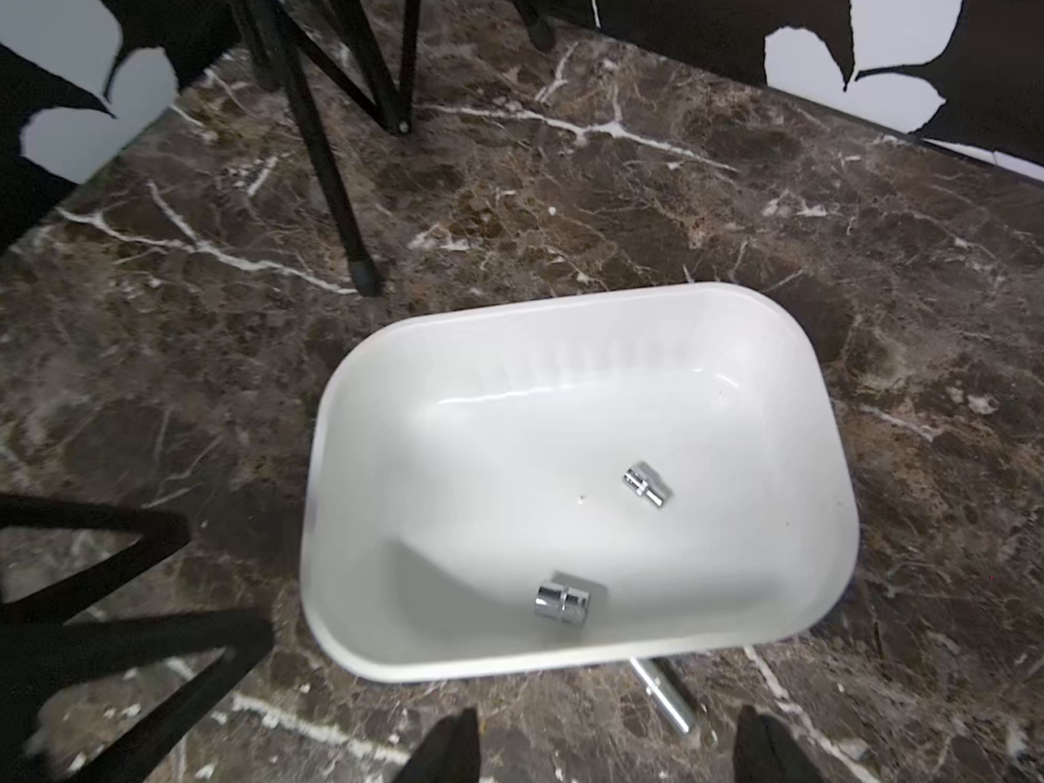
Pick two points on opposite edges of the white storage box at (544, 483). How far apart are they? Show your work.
Actual span ~ 23.9 cm
Edges: (306, 511), (841, 450)
Apparent span = sqrt((841 - 306)**2 + (511 - 450)**2) = 538 px
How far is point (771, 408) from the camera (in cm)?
30.1
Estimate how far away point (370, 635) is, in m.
0.252
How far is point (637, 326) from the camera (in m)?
0.300
